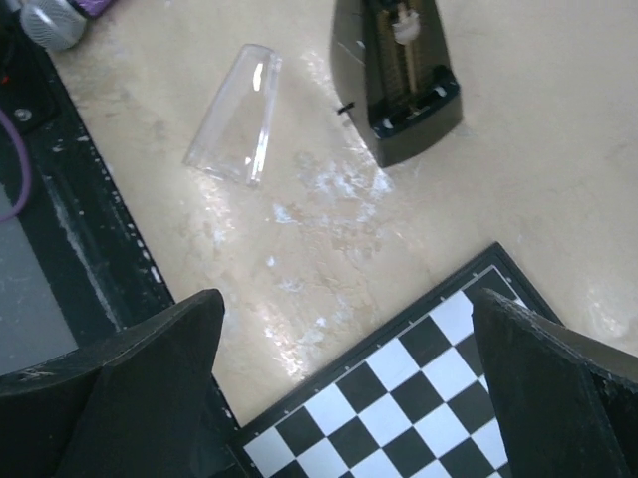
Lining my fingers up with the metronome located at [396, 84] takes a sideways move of 3.6 cm right.
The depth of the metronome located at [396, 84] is 31.1 cm.
